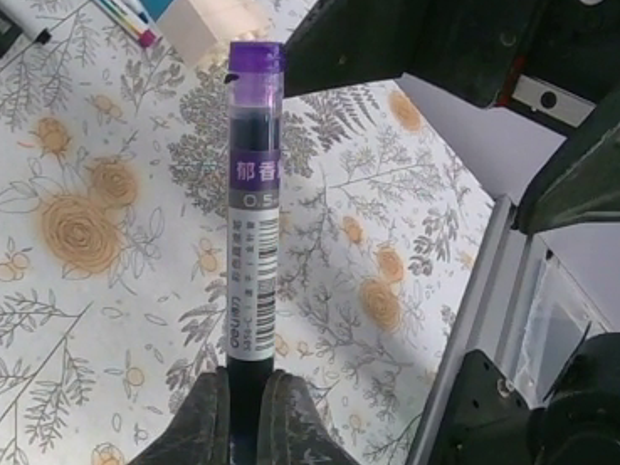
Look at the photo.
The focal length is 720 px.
<question>Is the point at (x=17, y=114) less than 0.3m out from the lens? (Y/N)</question>
<answer>N</answer>
<question>Please tell me the depth of the point at (x=572, y=39) as seen from the camera. Tell me briefly.</question>
<answer>0.260m.</answer>
<question>Check whether the point at (x=341, y=230) lies at a greater depth than the point at (x=570, y=254). (Y/N)</question>
<answer>N</answer>
<question>How far is the point at (x=341, y=230) located from the point at (x=572, y=39)? Tell me briefly.</question>
<answer>Close to 0.263m.</answer>
<question>Looking at this photo, what's the depth of the point at (x=103, y=79)? Tell me briefly.</question>
<answer>Close to 0.416m.</answer>
<question>What depth does the camera see the point at (x=372, y=121) at? Answer in a sentence.</question>
<answer>It's 0.602m away.</answer>
